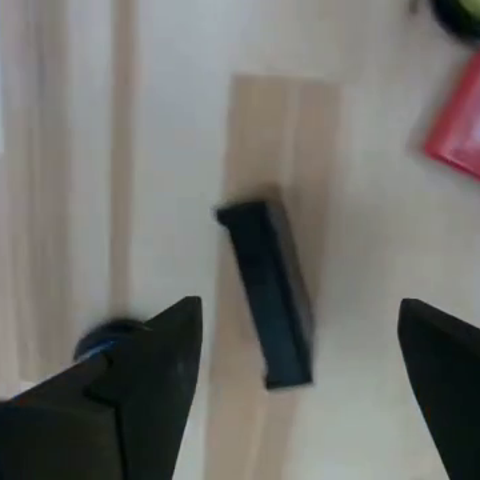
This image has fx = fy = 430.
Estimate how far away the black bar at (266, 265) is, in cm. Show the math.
Actual size ≈ 5.9 cm
Endpoints: (247, 200), (301, 386)
Size in the image = √((301 − 247)² + (386 − 200)²) = 194 px
Distance from the camera = focal length × actual size / size in the image = 430 × 5.9 / 194 = 13.1 cm
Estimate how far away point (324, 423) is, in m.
0.175
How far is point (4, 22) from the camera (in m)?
0.151
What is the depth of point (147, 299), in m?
0.172
